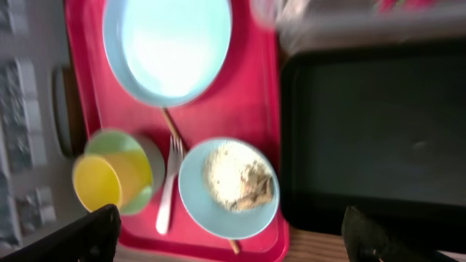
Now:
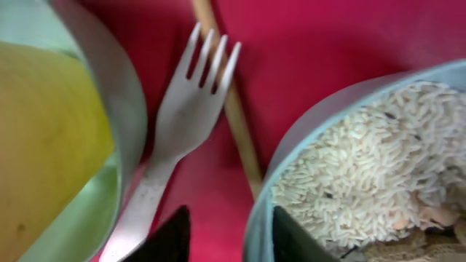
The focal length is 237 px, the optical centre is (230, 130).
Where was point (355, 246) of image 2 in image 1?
[234, 200]
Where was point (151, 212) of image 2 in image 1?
[168, 196]
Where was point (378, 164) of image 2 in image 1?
[229, 168]
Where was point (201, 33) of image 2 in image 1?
[172, 138]
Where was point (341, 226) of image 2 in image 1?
[226, 192]
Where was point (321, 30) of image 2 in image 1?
[205, 129]
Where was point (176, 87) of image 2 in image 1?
[170, 152]
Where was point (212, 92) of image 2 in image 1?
[180, 152]
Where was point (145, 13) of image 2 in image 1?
[160, 132]
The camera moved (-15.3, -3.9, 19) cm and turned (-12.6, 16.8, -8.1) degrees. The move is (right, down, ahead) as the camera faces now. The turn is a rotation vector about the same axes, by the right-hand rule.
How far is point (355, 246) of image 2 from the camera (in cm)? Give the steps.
Match in image 1: (234, 200)
Lens distortion: small
Corrected for the turn = (234, 200) rotated by (12.6, -16.8, 8.1) degrees = (158, 142)
Shift in x = 158 - 355 = -197 px
Pixels from centre = 158 - 230 = -72 px
Depth = (focal length × move right - pixels from centre × move ahead) / shift = (237 × (-15.3) - (-72) × 19) / (-197) = (-3626.1 - (-1368)) / (-197) = -2258.1 / (-197) = 11.5 cm
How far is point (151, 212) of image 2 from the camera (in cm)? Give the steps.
Match in image 1: (168, 196)
Lens distortion: small
Corrected for the turn = (168, 196) rotated by (12.6, -16.8, 8.1) degrees = (83, 132)
Shift in y = 132 - 212 = -80 px
Pixels from centre = 132 - 130 = 2 px
Depth = (focal length × move down - pixels from centre × move ahead) / shift = (237 × (-3.9) - 2 × 19) / (-80) = (-924.3 - 38) / (-80) = -962.3 / (-80) = 12.0 cm
